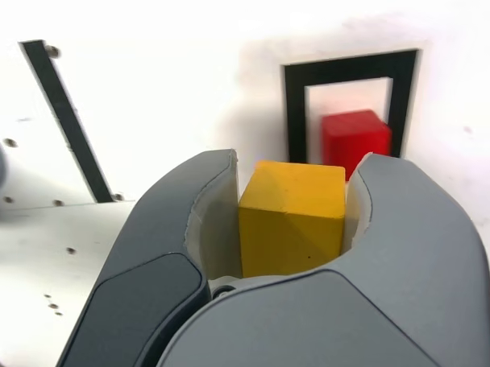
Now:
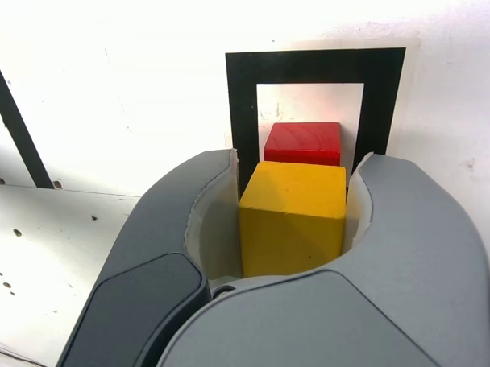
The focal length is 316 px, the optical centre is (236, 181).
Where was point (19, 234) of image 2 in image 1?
[73, 252]
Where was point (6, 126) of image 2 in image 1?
[71, 150]
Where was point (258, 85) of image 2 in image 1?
[305, 87]
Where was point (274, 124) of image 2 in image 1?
[320, 116]
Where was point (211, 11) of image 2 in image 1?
[270, 34]
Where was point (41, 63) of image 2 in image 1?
[112, 89]
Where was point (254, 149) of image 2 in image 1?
[303, 138]
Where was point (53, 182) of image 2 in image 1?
[113, 195]
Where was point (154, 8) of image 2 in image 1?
[221, 35]
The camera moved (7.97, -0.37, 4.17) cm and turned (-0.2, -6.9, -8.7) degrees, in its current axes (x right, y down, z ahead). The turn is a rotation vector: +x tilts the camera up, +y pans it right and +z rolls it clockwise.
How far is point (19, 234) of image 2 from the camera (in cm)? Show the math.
Match in image 1: (73, 252)
Lens distortion: small
Without the rotation = (73, 252) rotated by (0.2, 6.9, 8.7) degrees = (110, 226)
Parallax in x = 110 - 19 = 91 px
Pixels from centre = 110 - 236 = -126 px
Depth = (focal length * move right - pixels from centre * move ahead) / parallax = (316 * 7.97 - (-126) * 4.17) / 91 = (2518.52 - (-525.42)) / 91 = 3043.94 / 91 = 33.4 cm
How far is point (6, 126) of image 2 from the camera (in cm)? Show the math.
Match in image 1: (71, 150)
Lens distortion: small
Without the rotation = (71, 150) rotated by (0.2, 6.9, 8.7) degrees = (123, 130)
Parallax in x = 123 - 6 = 117 px
Pixels from centre = 123 - 236 = -113 px
Depth = (focal length * move right - pixels from centre * move ahead) / parallax = (316 * 7.97 - (-113) * 4.17) / 117 = (2518.52 - (-471.21)) / 117 = 2989.73 / 117 = 25.6 cm
